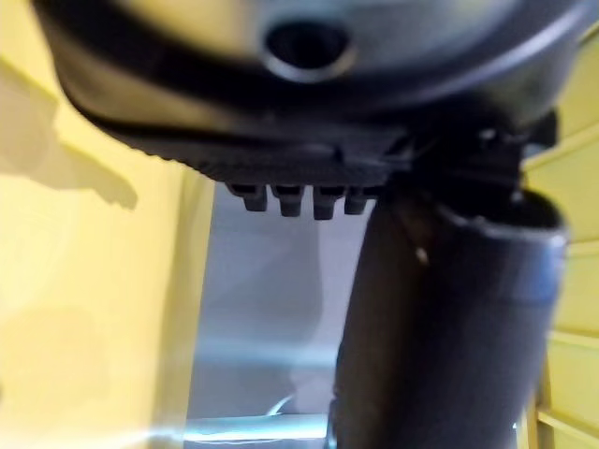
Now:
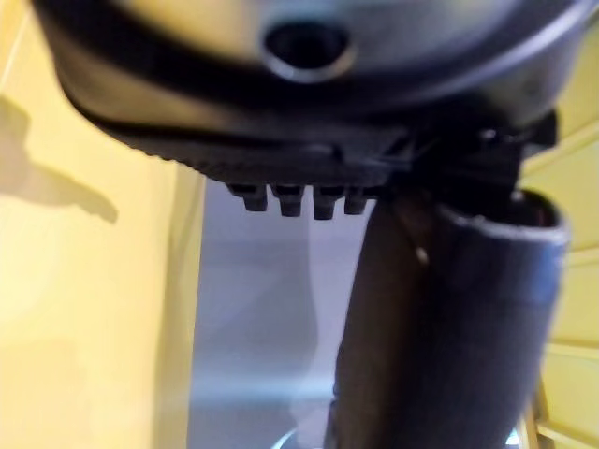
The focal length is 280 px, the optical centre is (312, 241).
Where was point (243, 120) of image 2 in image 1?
on the gripper
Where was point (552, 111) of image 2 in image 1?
on the gripper
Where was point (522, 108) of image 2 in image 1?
on the gripper
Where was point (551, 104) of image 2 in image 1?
on the gripper
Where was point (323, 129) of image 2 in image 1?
on the gripper
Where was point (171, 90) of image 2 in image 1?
on the gripper
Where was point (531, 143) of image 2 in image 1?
on the gripper
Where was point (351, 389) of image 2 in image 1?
on the gripper
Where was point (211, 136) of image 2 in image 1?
on the gripper
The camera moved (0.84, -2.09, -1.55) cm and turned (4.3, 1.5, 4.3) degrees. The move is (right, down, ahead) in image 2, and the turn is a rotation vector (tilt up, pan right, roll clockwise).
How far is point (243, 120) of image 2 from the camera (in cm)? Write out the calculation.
Same point in image 1: it moves with the camera, so can't triangulate
Depth ≈ 4.7 cm
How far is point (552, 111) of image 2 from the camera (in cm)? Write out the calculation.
Same point in image 1: it moves with the camera, so can't triangulate
Depth ≈ 5.2 cm
